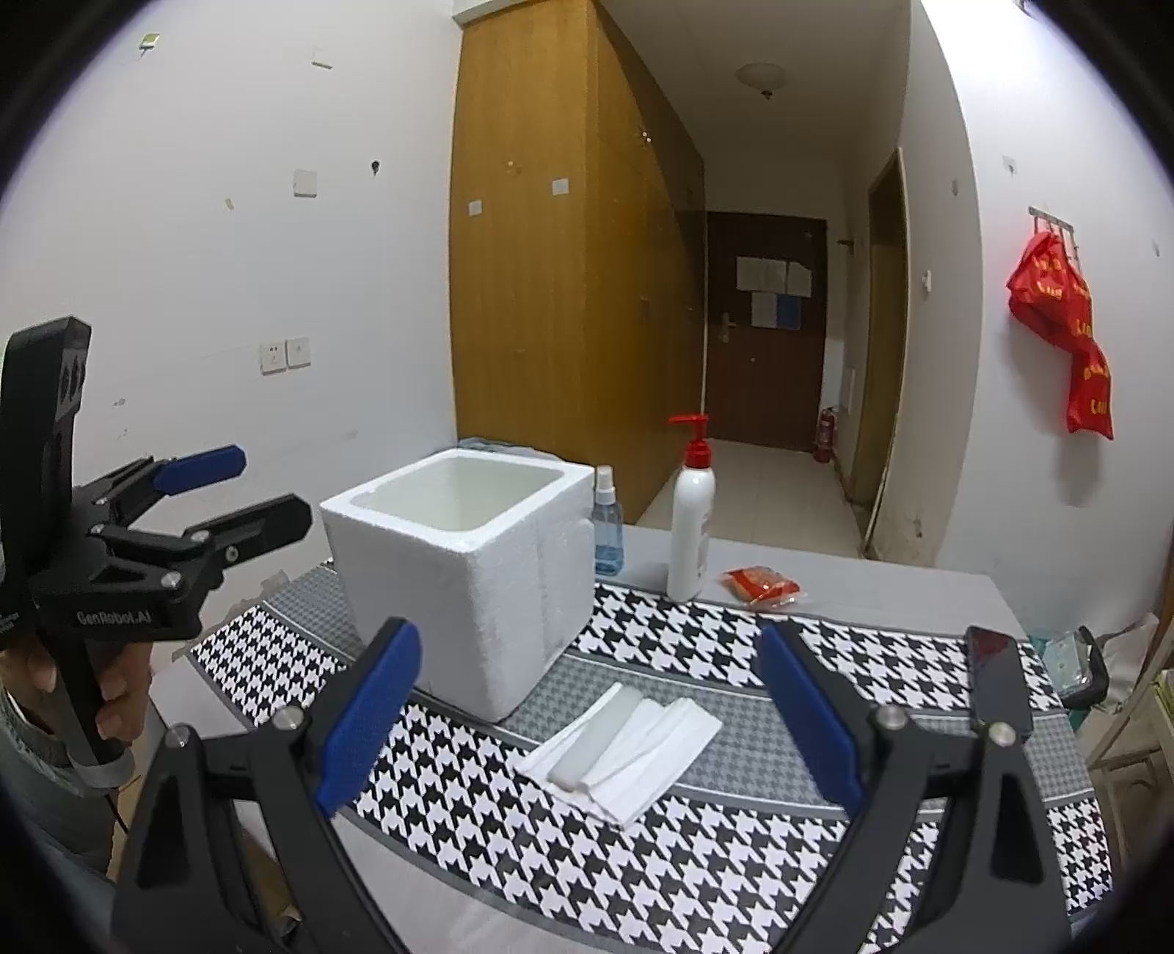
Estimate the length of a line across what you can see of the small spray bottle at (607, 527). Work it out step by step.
Real size ≈ 13.5 cm
Opposite edges: (606, 465), (609, 576)
Apparent size = √((609 - 606)² + (576 - 465)²) = 111 px
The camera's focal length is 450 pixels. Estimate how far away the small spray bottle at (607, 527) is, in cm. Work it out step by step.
Distance from the camera = focal length × real size / apparent size = 450 × 13.5 / 111 = 54.7 cm
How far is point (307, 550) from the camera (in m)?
1.198
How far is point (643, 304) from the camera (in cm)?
199.8
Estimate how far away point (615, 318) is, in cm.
169.6
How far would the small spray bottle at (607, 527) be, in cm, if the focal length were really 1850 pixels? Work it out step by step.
Distance from the camera = focal length × real size / apparent size = 1850 × 13.5 / 111 = 225.0 cm
